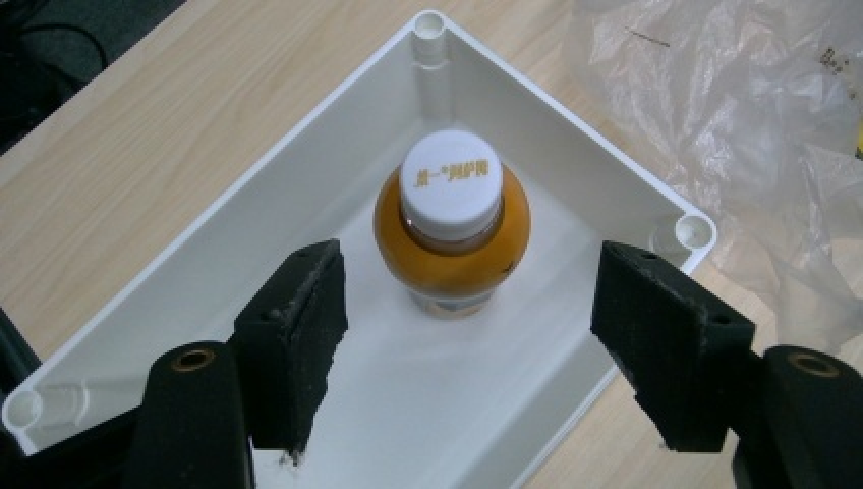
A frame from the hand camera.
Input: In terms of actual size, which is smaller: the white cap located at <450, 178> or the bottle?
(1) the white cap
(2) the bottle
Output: 1
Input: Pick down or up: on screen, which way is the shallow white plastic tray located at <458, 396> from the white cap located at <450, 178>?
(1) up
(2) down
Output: 2
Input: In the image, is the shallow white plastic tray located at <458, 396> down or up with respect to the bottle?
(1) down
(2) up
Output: 1
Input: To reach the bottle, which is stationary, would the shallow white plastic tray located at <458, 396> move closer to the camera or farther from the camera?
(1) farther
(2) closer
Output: 2
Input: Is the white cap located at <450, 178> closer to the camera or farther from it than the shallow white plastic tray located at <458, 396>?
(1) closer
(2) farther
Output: 1
